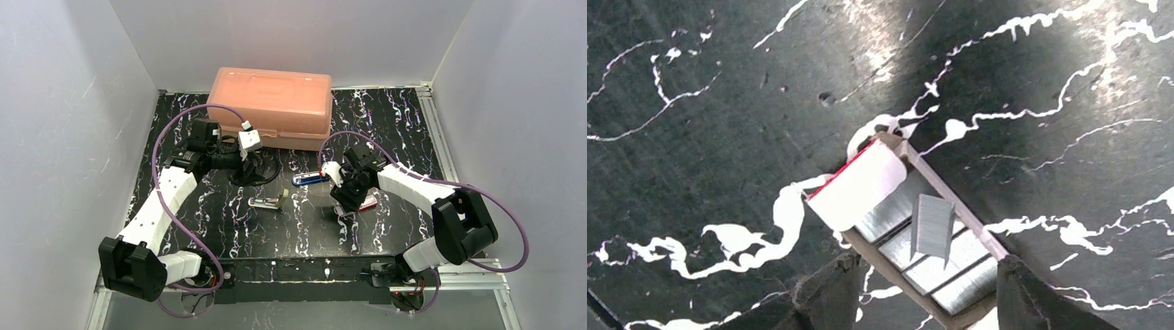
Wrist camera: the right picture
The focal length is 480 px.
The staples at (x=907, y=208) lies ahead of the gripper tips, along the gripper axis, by 2.2cm.
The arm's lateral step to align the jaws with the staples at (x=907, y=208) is 0.6cm to the left.
